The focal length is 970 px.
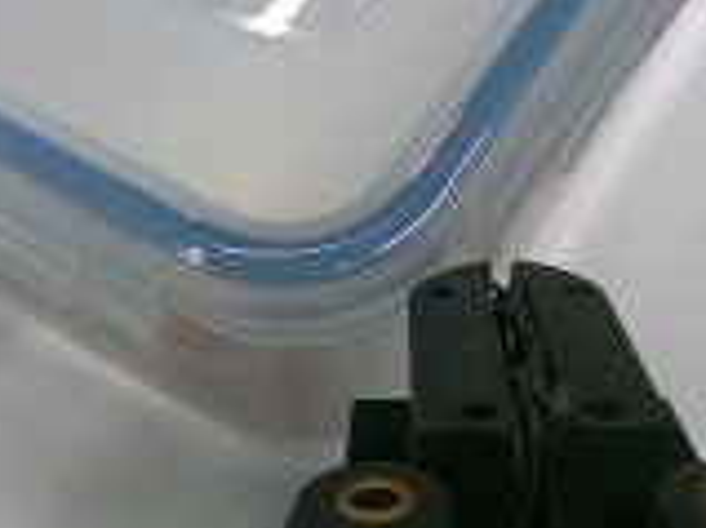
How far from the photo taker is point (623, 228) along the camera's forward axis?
17.1 cm

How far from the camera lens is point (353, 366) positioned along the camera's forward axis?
148 mm

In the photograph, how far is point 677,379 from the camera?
0.154 meters

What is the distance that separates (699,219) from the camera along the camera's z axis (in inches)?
6.72

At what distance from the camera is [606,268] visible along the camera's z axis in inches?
6.56

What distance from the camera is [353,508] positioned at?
2.85 inches

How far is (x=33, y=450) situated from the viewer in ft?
0.505

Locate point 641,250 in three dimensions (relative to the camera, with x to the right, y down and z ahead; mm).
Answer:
(51, -2, 168)

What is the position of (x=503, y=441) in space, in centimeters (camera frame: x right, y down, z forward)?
(1.3, 1.5, 7.9)

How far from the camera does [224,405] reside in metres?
0.155

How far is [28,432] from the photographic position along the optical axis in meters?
0.155
